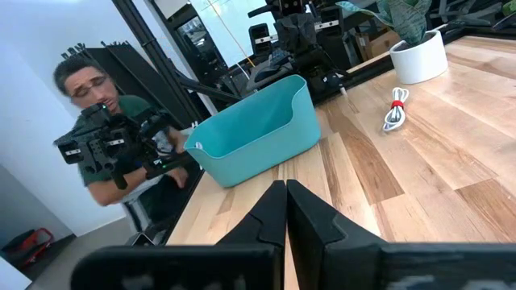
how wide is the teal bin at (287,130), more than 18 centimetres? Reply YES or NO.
YES

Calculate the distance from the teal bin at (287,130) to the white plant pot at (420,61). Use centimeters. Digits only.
30.4

